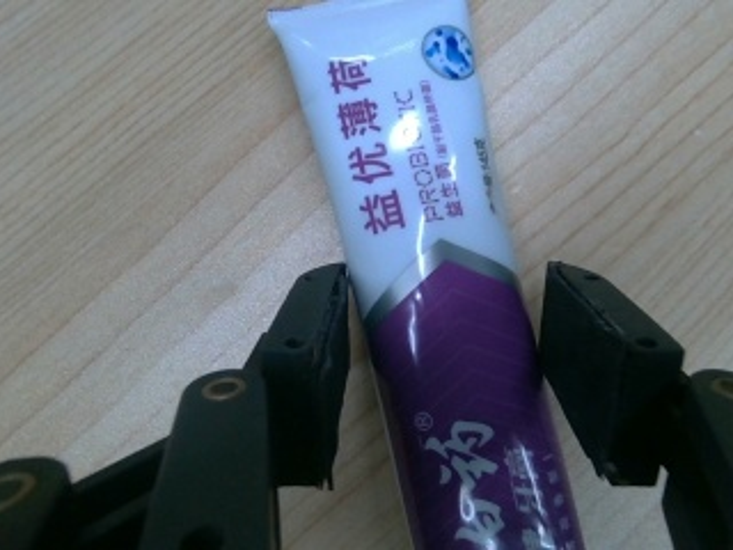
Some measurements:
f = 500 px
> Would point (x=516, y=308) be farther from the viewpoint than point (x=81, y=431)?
No
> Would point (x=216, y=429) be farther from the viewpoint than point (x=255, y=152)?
No
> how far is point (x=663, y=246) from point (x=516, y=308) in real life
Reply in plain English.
Approximately 0.043 meters.
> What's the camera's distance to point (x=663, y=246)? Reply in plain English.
Estimated at 0.110 meters.
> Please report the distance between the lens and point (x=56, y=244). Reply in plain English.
About 0.124 meters from the camera.
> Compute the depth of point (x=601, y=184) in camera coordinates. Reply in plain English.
Somewhere near 0.112 meters.
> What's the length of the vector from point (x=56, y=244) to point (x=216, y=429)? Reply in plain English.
Roughly 0.088 meters in a straight line.
